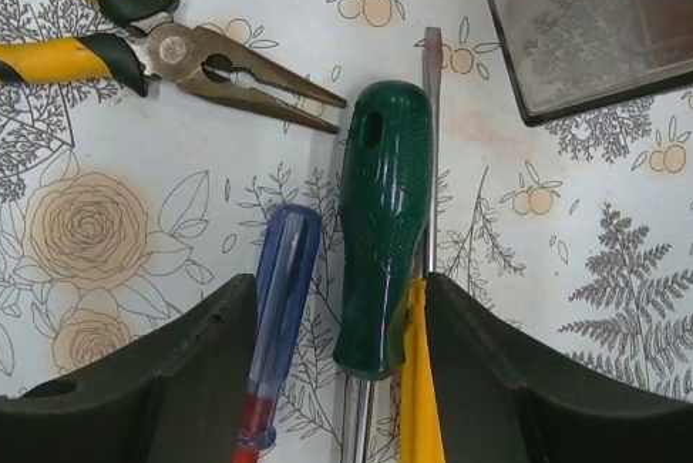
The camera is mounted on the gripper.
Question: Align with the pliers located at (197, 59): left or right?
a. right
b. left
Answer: b

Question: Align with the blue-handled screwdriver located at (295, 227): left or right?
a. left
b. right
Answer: a

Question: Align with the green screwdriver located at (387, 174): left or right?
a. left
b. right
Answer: b

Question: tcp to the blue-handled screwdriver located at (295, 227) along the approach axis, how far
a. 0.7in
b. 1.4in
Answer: b

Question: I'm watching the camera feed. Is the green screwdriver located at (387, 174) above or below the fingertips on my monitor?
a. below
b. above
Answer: b

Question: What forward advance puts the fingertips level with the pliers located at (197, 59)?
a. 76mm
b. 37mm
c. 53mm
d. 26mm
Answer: a

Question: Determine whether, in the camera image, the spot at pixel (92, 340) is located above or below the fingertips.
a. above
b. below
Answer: b

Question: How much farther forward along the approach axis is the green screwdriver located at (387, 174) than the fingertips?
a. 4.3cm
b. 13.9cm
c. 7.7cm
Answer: a

